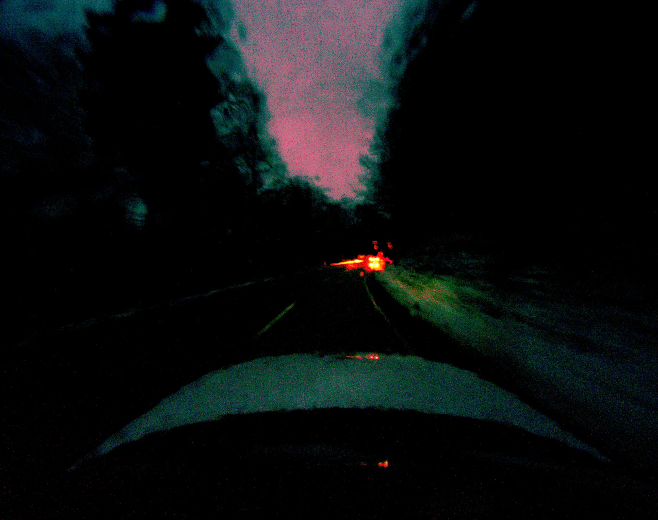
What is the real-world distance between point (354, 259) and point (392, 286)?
5130 centimetres

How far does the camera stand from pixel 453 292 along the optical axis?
307 inches

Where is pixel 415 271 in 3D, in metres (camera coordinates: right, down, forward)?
(4.37, 0.68, 13.16)

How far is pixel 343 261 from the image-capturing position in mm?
59001

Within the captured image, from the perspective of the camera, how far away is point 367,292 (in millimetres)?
11318

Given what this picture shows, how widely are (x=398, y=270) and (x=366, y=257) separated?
141 feet

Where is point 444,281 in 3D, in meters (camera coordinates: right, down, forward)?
(4.09, 0.82, 9.06)

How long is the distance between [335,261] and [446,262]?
43.5 metres

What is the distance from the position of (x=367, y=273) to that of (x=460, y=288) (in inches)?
669

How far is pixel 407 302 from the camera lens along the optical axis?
25.4 ft

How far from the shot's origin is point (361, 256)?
71583mm

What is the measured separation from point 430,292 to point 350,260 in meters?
51.9

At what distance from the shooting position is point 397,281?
15074 millimetres

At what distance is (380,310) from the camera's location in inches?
288

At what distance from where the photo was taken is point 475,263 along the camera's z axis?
7.97m

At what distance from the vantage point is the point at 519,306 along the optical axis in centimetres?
545

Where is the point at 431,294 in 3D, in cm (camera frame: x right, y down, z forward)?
(355, 127, 895)
